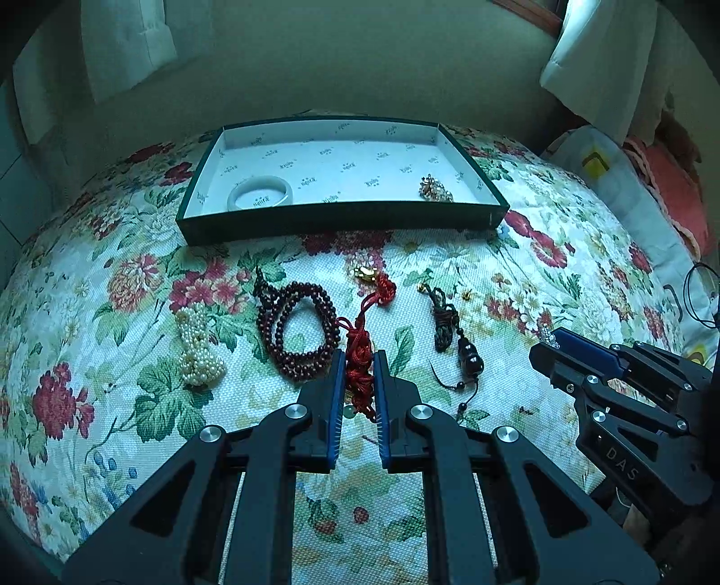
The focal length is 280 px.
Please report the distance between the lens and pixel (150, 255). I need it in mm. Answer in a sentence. Looking through the camera, pixel (150, 255) is about 216 mm away.
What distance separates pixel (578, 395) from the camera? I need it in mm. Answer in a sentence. Relative to the camera, pixel (578, 395) sits at a depth of 99 mm.
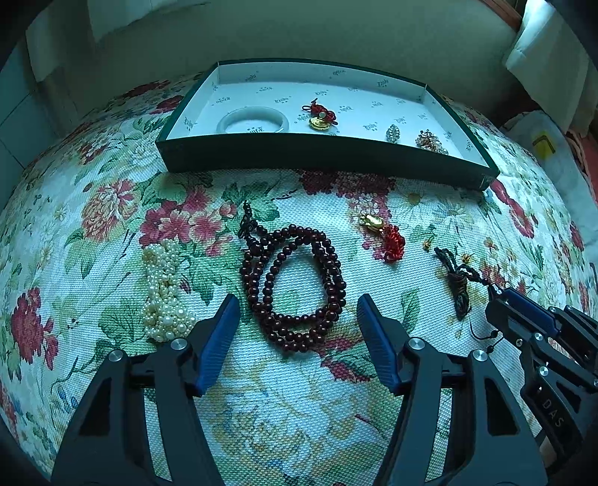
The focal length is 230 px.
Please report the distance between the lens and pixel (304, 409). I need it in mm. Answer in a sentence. Looking through the camera, pixel (304, 409) is about 98 mm away.
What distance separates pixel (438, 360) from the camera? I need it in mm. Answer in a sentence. Relative to the camera, pixel (438, 360) sits at a depth of 64 mm.
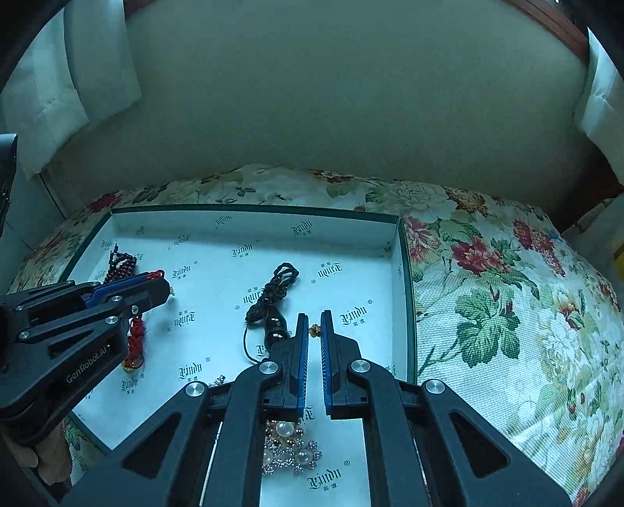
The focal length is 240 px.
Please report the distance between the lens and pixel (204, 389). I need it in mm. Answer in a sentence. Looking through the camera, pixel (204, 389) is about 64 mm away.
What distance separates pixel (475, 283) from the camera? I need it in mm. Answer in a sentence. Relative to the camera, pixel (475, 283) sits at a depth of 174 mm.
